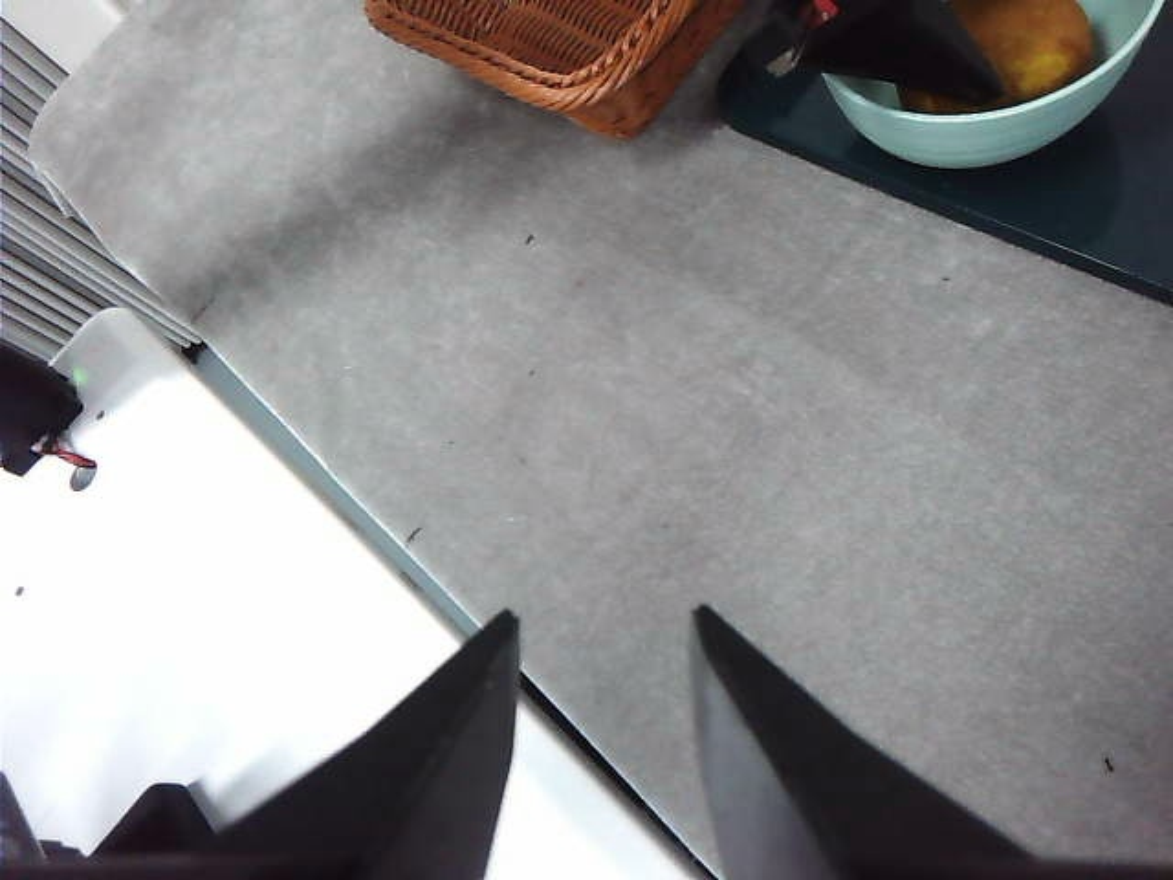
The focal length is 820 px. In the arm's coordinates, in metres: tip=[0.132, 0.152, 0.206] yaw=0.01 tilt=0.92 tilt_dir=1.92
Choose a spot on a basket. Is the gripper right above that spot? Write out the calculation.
Basket: at (550, 46)
Going straight down, the gripper lands at: (823, 765)
Offset right in the picture ≈ -0.098 m
Offset up in the picture ≈ 0.365 m
Picture right, in the arm's axes = (cos(yaw), sin(yaw)) = (cos(0.01), sin(0.01)) = (1.000, 0.010)
Picture up, in the arm's axes = (-sin(yaw), cos(yaw)) = (-0.010, 1.000)
Move = offset right × picture right + offset up × picture up = -0.098 × (1.000, 0.010) + 0.365 × (-0.010, 1.000) = (-0.102, 0.364) m
Goal = tip + move = (0.132, 0.152) + (-0.102, 0.364) = (0.030, 0.516) m
Length of the move = √((-0.102)² + 0.364²) = 0.378 m
Lined up (within 0.02 m)? 0.378 ≥ 0.02, so no
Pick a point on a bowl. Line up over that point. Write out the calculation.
Bowl: at (992, 131)
Going straight down, the gripper lands at: (823, 765)
Offset right in the picture ≈ 0.090 m
Offset up in the picture ≈ 0.198 m
Picture right, in the arm's axes = (cos(yaw), sin(yaw)) = (cos(0.01), sin(0.01)) = (1.000, 0.010)
Picture up, in the arm's axes = (-sin(yaw), cos(yaw)) = (-0.010, 1.000)
Move = offset right × picture right + offset up × picture up = 0.090 × (1.000, 0.010) + 0.198 × (-0.010, 1.000) = (0.088, 0.199) m
Goal = tip + move = (0.132, 0.152) + (0.088, 0.199) = (0.220, 0.351) m
Length of the move = √(0.088² + 0.199²) = 0.218 m
Lined up already (within 0.02 m)? 0.218 ≥ 0.02, so no
